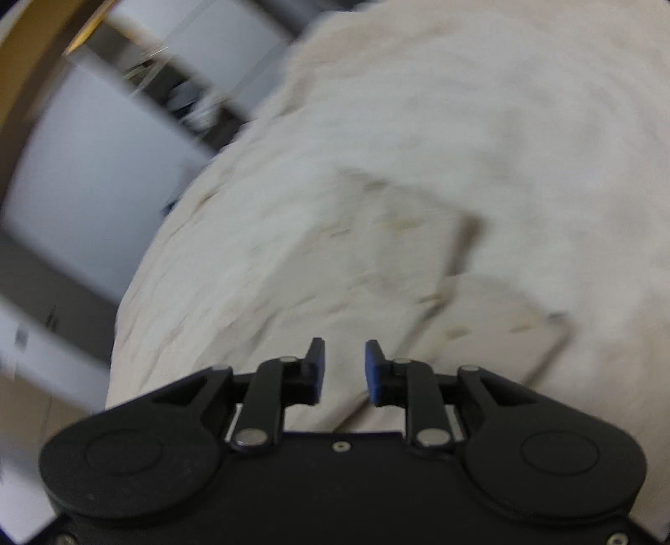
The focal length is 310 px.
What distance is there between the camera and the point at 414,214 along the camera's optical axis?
0.250m

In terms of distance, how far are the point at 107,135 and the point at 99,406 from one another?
1.921 meters

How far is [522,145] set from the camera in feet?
0.656

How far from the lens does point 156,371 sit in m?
0.514

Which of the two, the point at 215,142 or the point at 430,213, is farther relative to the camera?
the point at 215,142

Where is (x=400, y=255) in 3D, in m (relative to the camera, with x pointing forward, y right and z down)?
(0.237, 0.044, -0.018)

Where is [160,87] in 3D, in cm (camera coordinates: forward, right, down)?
(156.2, -124.9, -130.0)

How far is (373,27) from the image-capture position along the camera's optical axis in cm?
65.3

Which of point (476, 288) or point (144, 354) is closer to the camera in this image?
point (476, 288)

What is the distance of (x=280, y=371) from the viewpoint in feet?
0.291

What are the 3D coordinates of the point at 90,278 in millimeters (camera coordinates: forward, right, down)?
(2121, -2271, 8)

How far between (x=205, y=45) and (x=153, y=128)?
702 mm

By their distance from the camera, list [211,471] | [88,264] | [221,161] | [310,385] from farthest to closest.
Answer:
[88,264] > [221,161] > [310,385] > [211,471]

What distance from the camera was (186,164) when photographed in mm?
1959

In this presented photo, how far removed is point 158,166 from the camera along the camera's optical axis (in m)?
1.895

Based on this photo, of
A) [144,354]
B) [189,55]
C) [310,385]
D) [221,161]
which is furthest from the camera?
[189,55]

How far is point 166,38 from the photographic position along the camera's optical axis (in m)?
1.302

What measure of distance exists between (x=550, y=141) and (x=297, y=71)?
41.73 inches

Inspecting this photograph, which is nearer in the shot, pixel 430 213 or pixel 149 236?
pixel 430 213

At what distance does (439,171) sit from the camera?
25.3 cm

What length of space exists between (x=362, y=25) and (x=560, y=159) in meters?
0.844

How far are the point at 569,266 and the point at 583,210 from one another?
42 millimetres

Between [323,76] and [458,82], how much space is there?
22.55 inches
